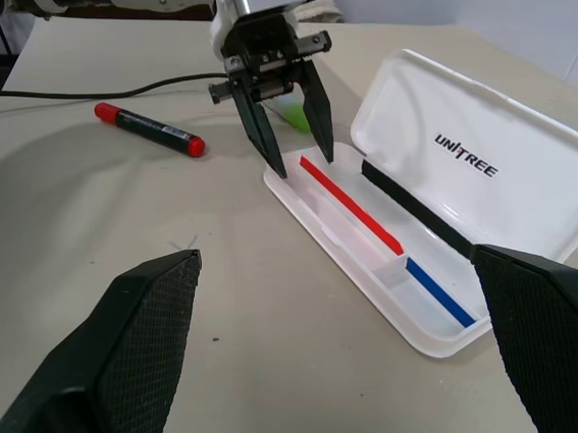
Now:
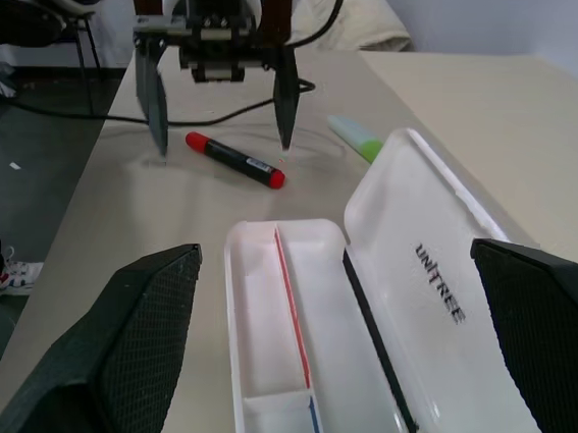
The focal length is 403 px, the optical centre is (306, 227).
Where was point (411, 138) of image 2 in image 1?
[409, 56]
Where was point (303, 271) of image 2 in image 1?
[337, 185]
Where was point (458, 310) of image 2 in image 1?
[489, 168]
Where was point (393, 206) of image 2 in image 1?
[406, 115]
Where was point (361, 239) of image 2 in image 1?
[378, 151]
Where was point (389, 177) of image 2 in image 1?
[395, 95]
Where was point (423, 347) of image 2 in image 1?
[460, 207]
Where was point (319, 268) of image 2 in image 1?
[348, 181]
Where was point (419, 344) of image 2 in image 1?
[456, 206]
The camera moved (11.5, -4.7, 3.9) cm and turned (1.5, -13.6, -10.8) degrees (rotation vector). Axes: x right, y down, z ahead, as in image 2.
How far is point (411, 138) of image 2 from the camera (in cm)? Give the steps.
In image 1: (409, 56)
Lens distortion: small
With the camera's turn undone = (409, 56) rotated by (-1.5, 13.6, 10.8) degrees = (551, 85)
Parallax in x = 551 - 411 = 140 px
Pixels from centre = 551 - 306 = 245 px
Depth = (focal length * move right - pixels from centre * move ahead) / parallax = (403 * 11.5 - 245 * 3.9) / 140 = (4634.5 - 955.5) / 140 = 3679 / 140 = 26.3 cm
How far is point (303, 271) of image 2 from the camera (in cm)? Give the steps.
In image 1: (337, 185)
Lens distortion: small
With the camera's turn undone = (337, 185) rotated by (-1.5, 13.6, 10.8) degrees = (443, 210)
Parallax in x = 443 - 303 = 140 px
Pixels from centre = 443 - 306 = 137 px
Depth = (focal length * move right - pixels from centre * move ahead) / parallax = (403 * 11.5 - 137 * 3.9) / 140 = (4634.5 - 534.3) / 140 = 4100.2 / 140 = 29.3 cm
